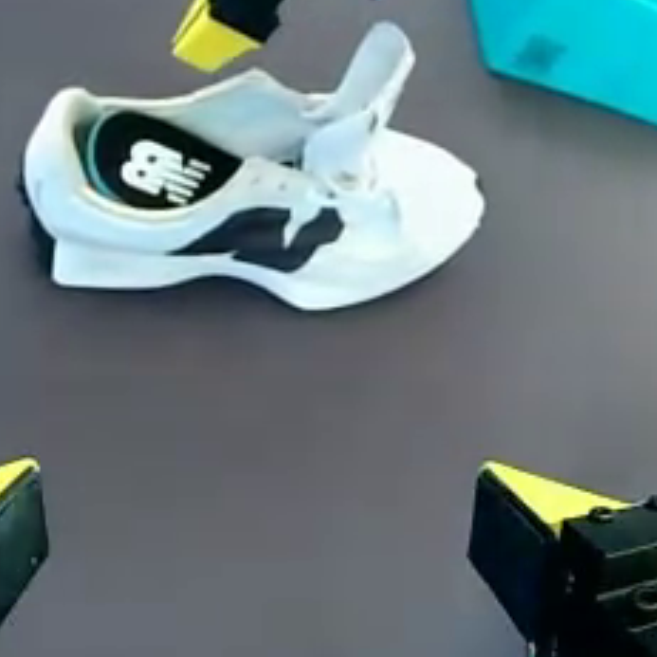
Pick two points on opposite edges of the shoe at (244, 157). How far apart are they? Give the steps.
Actual size ≈ 12.8 cm
Edges: (229, 81), (273, 293)
Apparent size = √((273 − 229)² + (293 − 81)²) = 217 px
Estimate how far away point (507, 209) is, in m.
0.449
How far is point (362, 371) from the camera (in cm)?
37.3
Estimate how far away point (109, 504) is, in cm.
31.3
